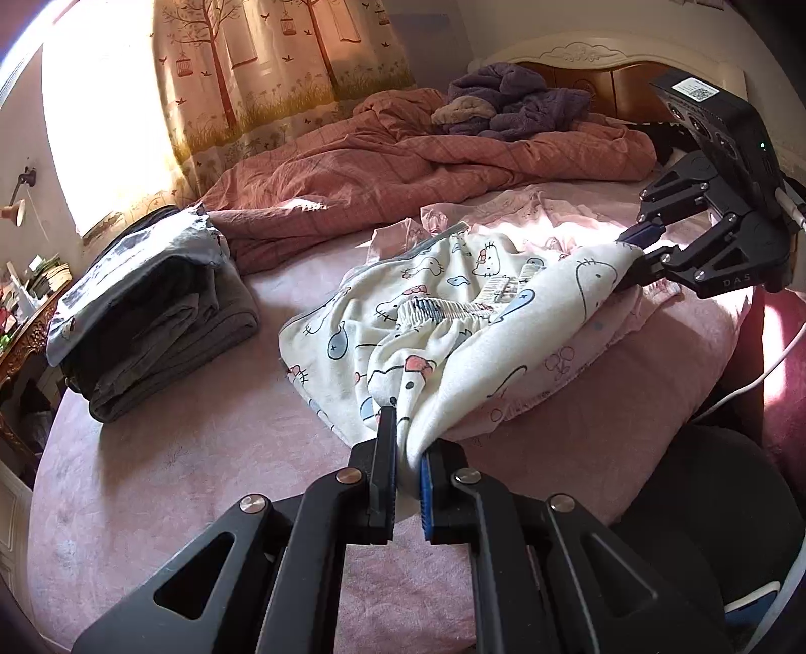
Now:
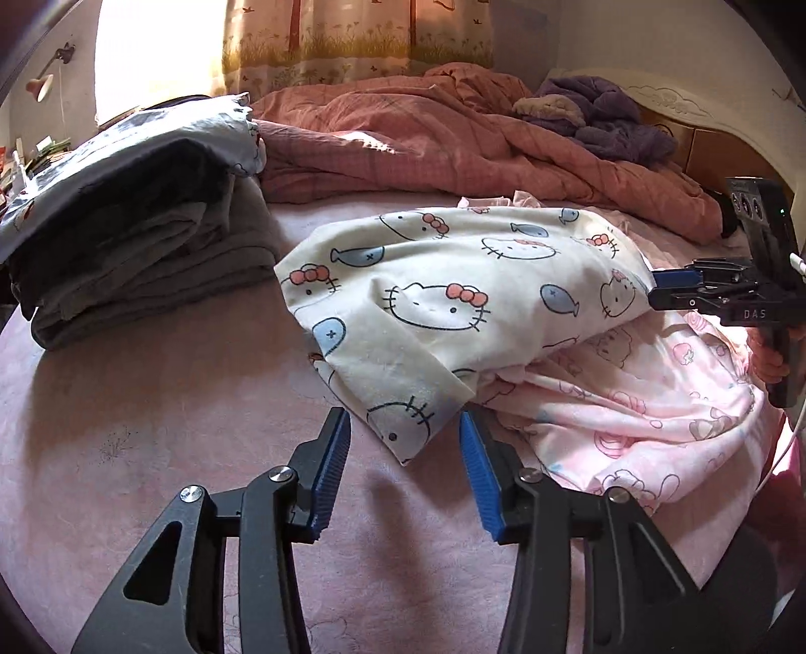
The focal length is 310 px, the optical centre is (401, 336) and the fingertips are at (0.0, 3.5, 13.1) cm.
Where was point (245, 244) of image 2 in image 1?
[233, 313]
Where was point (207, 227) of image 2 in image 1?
[204, 308]
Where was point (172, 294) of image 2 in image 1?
[192, 358]
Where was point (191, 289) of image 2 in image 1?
[206, 351]
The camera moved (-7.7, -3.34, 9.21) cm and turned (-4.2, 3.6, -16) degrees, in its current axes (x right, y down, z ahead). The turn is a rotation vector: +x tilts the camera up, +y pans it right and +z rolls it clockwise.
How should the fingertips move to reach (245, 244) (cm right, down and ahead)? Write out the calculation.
In image 1: (233, 313)
Lens distortion: too large to triangulate
Estimated depth: about 22.4 cm
Right of the camera: about -12.8 cm
Down from the camera: about -7.6 cm
Offset = (right, down, depth) - fingertips = (-12.8, -7.6, 22.4) - (0.0, 3.5, 13.1) = (-12.8, -11.1, 9.3) cm
Between the fingers? no
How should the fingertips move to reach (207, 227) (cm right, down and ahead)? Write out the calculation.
In image 1: (204, 308)
Lens distortion: too large to triangulate
Estimated depth: about 20.4 cm
Right of the camera: about -15.7 cm
Down from the camera: about -8.8 cm
Offset = (right, down, depth) - fingertips = (-15.7, -8.8, 20.4) - (0.0, 3.5, 13.1) = (-15.7, -12.3, 7.3) cm
Between the fingers? no
